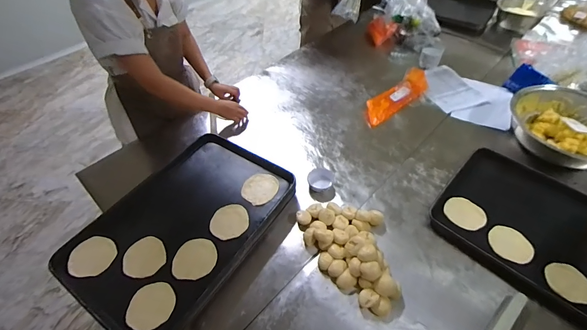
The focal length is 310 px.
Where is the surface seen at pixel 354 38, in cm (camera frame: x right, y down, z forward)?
(32.9, -68.2, 167.0)

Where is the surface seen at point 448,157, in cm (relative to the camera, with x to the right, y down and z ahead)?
(52.8, -2.4, 106.0)

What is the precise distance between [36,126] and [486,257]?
8.416 ft

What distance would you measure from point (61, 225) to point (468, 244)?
186.2 cm

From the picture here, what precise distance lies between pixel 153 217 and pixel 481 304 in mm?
881

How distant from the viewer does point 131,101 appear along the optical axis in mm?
1105

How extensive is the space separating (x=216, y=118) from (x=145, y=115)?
0.254 metres

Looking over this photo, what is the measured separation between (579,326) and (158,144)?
134.6 cm

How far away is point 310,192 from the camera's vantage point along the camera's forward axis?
0.993 meters

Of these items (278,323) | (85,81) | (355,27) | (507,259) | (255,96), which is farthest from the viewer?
(85,81)

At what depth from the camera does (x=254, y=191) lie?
0.935 metres

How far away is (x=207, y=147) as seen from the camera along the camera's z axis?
1.059m

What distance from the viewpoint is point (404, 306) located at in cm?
76.7

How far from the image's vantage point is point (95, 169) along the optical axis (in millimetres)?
1021

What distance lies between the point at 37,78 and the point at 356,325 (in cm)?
263.4

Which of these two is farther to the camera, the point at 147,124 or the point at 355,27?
the point at 355,27

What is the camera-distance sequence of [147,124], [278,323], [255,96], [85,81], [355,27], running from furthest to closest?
[85,81], [355,27], [255,96], [147,124], [278,323]

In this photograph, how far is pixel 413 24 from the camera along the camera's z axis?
1.491 metres

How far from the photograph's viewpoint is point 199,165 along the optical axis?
1.002 metres

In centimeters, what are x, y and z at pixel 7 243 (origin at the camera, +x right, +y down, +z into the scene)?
(-141.7, 38.7, 153.7)

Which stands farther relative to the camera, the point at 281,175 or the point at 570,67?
the point at 570,67

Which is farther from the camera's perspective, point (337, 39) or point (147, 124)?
point (337, 39)

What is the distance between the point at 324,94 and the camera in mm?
1295
